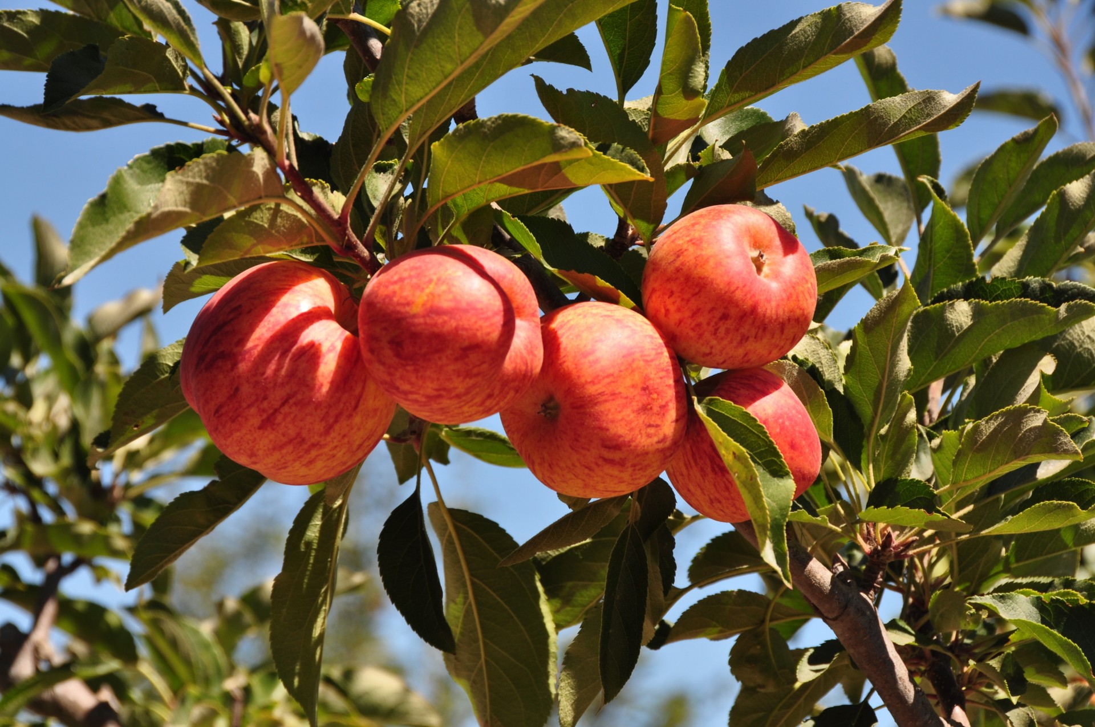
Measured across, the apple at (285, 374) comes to 2.7 inches.
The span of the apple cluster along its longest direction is 7.8 inches.
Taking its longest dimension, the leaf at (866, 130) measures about 3.3 inches.
